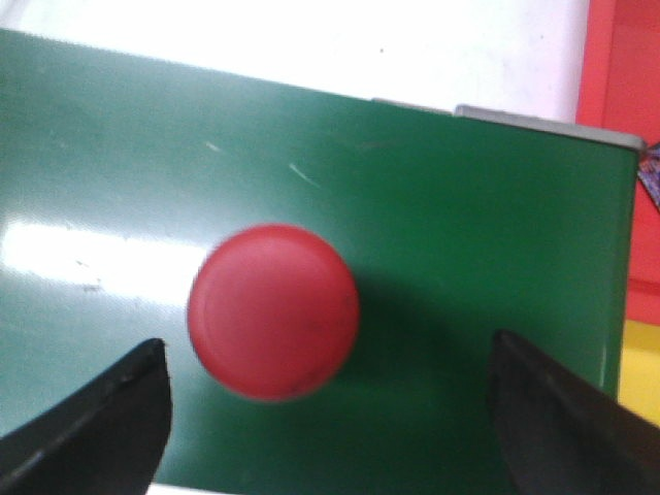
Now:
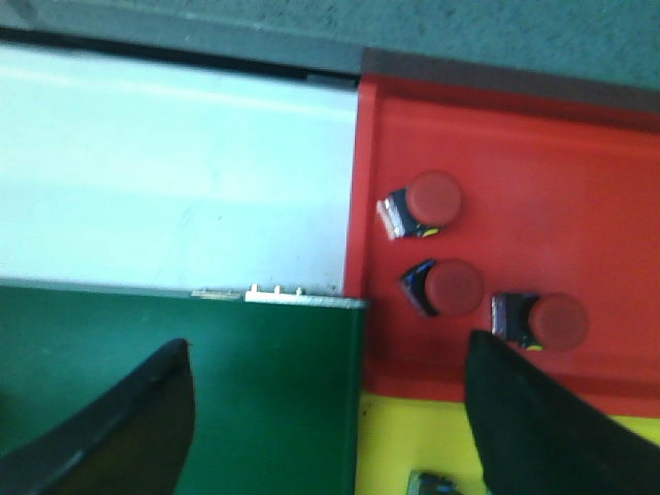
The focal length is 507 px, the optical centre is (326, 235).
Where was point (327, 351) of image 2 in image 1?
[586, 205]
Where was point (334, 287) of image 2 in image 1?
hidden
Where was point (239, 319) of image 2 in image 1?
[451, 139]
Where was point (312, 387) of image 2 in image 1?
[560, 258]
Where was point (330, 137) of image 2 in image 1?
out of view
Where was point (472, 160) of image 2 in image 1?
out of view
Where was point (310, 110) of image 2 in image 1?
out of view
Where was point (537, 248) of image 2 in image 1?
out of view
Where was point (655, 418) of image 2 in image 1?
out of view
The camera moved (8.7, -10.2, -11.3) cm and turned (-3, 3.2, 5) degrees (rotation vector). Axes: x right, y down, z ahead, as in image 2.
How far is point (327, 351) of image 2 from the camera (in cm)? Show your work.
Same point in image 1: (586, 205)
Lens distortion: small
Corrected for the turn = (586, 205) rotated by (3, -3.2, -5) degrees = (548, 159)
Disparity in x = 548 − 327 = 221 px
Pixels from centre = 548 − 326 = 222 px
Depth = (focal length × move right − pixels from centre × move ahead) ÷ disparity = (507 × 8.7 − 222 × (-11.3)) ÷ 221 = (4410.9 − (-2508.6)) ÷ 221 = 6919.5 ÷ 221 = 31.3 cm
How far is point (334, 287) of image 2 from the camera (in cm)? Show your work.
Same point in image 1: hidden, so can't triangulate
Estimated depth ≈ 38.3 cm
